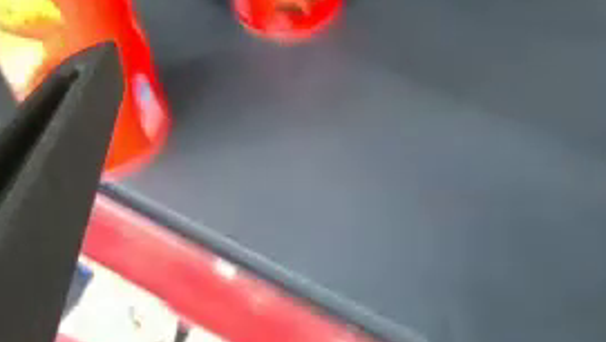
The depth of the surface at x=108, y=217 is 366 mm.
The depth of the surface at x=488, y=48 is 411 mm.
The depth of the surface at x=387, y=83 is 401 mm.
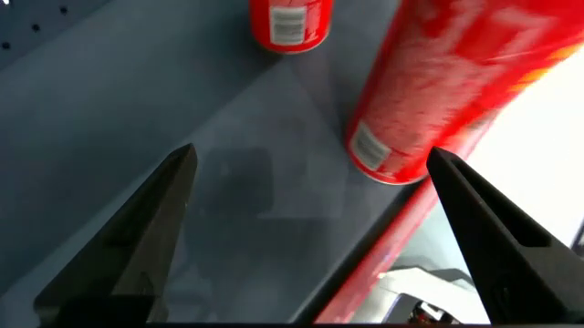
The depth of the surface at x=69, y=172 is 206 mm.
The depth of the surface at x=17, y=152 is 211 mm.
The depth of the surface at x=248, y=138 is 216 mm.
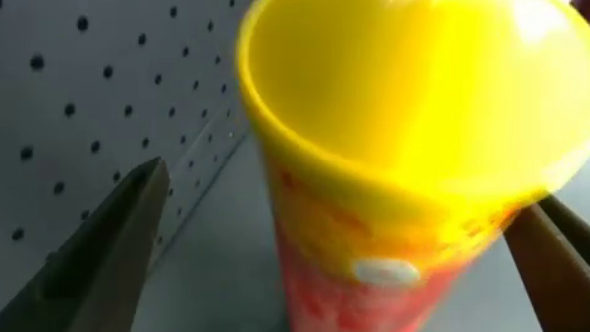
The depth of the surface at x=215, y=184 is 316 mm.
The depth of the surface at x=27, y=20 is 161 mm.
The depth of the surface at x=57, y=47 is 175 mm.
